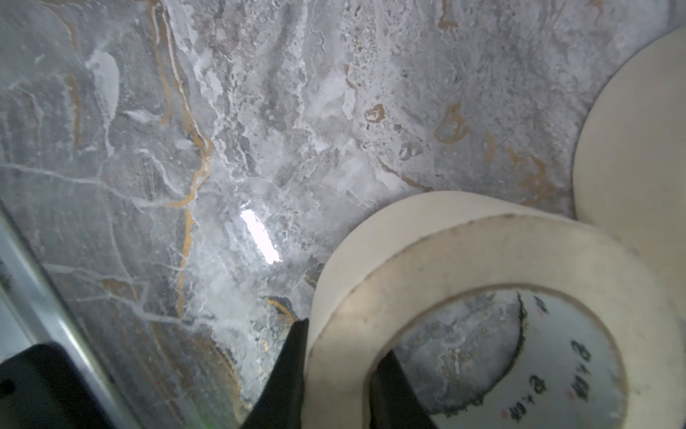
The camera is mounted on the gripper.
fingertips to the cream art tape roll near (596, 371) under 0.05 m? no
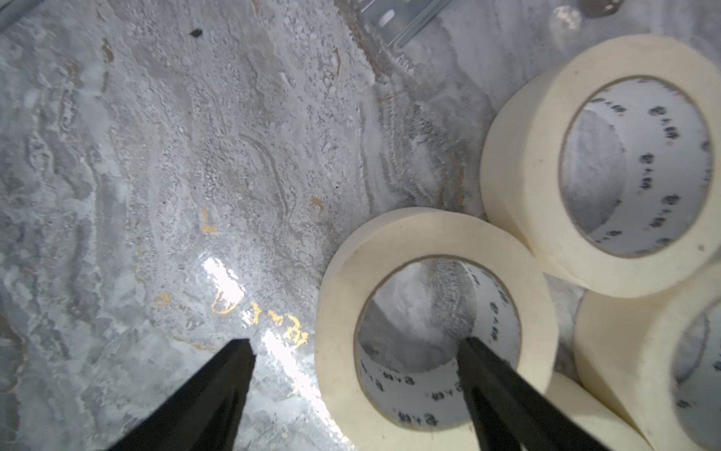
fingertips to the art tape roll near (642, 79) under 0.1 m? no
